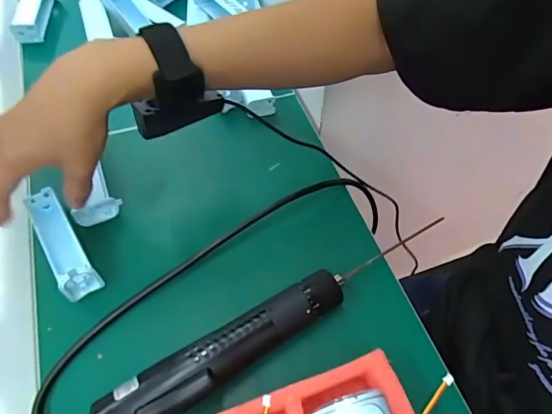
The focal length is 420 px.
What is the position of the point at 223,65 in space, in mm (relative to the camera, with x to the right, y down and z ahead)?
(-37, -102, 305)

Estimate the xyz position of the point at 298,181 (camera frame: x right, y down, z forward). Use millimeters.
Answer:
(25, -28, 451)

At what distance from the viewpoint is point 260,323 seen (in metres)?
0.323

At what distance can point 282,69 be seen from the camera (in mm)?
322

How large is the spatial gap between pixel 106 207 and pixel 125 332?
0.119 m

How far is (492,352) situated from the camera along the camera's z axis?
0.364 meters

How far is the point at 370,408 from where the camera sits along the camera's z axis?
26.2 centimetres

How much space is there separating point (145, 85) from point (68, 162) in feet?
0.271

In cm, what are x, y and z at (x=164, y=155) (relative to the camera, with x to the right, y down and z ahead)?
(-10.8, -5.0, 41.8)

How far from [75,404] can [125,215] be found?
167 mm

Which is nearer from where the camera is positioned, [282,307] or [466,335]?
[282,307]

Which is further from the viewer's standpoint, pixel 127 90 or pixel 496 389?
pixel 496 389

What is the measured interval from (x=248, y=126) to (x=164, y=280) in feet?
0.545

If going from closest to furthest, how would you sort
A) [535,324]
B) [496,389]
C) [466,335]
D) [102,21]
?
[535,324] < [496,389] < [466,335] < [102,21]

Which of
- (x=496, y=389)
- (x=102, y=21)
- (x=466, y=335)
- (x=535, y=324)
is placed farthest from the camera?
(x=102, y=21)

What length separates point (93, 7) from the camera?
0.573m

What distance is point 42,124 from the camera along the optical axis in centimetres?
29.5

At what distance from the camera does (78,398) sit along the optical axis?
12.77 inches

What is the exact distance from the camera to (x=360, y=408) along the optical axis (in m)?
0.263

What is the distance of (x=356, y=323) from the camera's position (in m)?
0.349

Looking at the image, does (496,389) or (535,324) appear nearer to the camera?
(535,324)

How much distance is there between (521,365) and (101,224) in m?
0.389

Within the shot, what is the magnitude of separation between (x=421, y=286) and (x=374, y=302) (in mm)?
185
